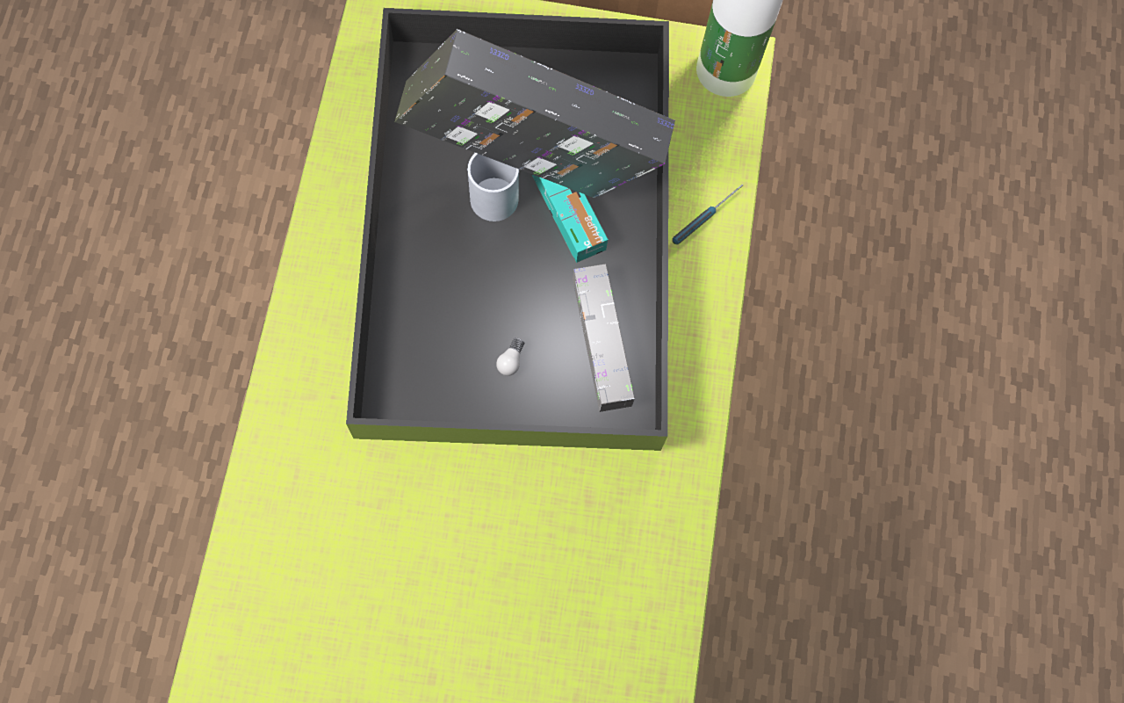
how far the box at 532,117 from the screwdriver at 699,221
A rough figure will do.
0.4 m.
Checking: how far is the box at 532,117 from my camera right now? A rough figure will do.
1.4 m.
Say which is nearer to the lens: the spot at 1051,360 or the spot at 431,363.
The spot at 431,363.
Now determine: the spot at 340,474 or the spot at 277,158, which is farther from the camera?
The spot at 277,158.
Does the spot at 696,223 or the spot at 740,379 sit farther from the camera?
The spot at 740,379.
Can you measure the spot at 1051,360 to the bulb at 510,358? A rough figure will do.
1.3 m.
